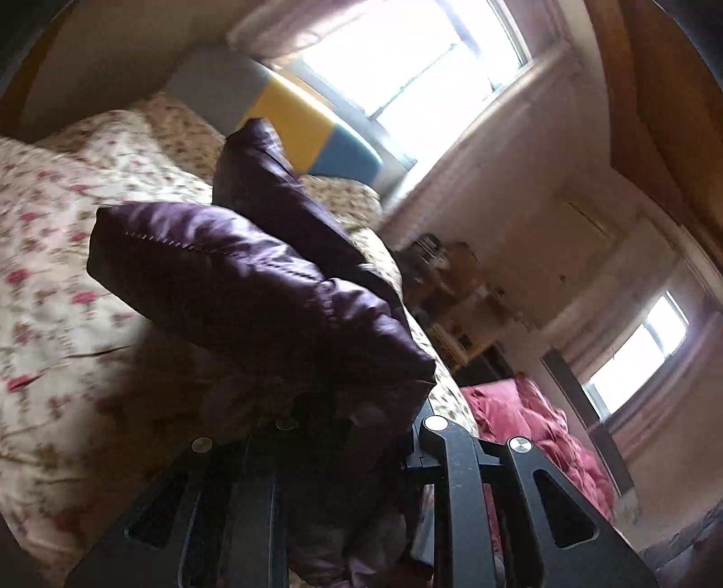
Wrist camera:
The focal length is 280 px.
[INFO] viewer distance to the crumpled red garment at (537, 429): 3 feet
[INFO] range to the surface at (536, 136): 5 feet
[INFO] camera range to the surface at (555, 198): 8 feet
[INFO] the surface at (405, 289) depth: 6 feet
[INFO] the surface at (385, 242) observed depth: 6 feet
[INFO] the surface at (366, 182) depth from viewpoint: 4 feet
[INFO] depth reading for the surface at (558, 377): 8 feet
[INFO] the surface at (551, 386) depth (from camera): 8 feet
